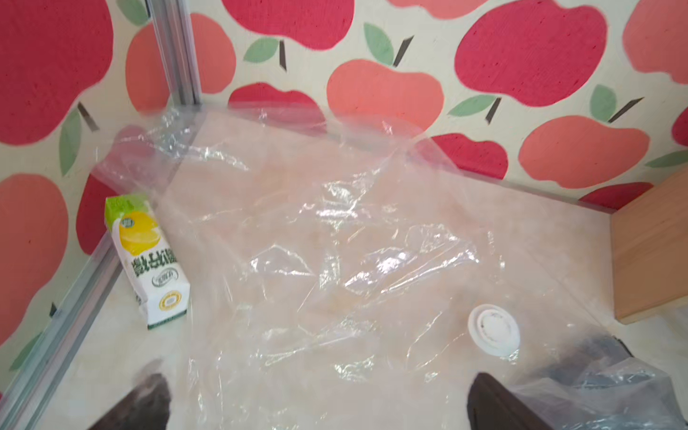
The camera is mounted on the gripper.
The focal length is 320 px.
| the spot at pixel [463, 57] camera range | 454 mm. |
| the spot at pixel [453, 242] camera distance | 481 mm. |
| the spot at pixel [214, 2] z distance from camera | 430 mm. |
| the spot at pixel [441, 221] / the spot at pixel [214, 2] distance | 444 mm. |
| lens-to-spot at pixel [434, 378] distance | 373 mm. |
